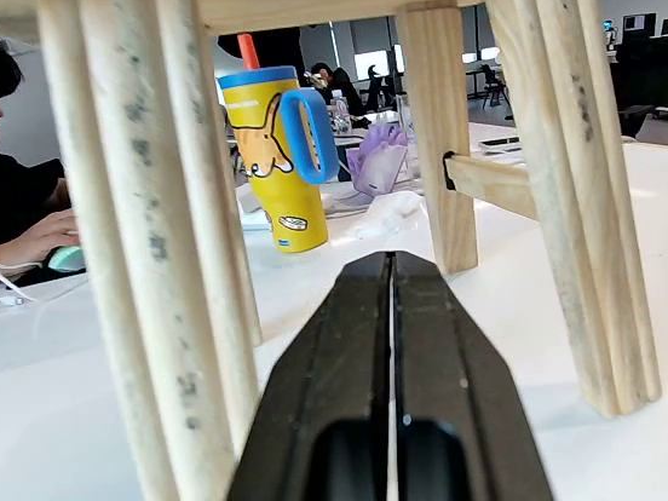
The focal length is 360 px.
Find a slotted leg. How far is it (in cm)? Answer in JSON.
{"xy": [605, 356], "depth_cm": 17.3}
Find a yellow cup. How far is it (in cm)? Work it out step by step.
Pixel: (264, 98)
Opposite edges: (265, 67), (314, 247)
Apparent size = √((314 - 265)² + (247 - 67)²) = 187 px
True size ≈ 20.9 cm
Distance = focal length · true size / apparent size = 360 · 20.9 / 187 = 40.2 cm
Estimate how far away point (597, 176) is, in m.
0.149
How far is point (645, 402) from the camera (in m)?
0.188
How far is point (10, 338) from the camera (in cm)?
36.8
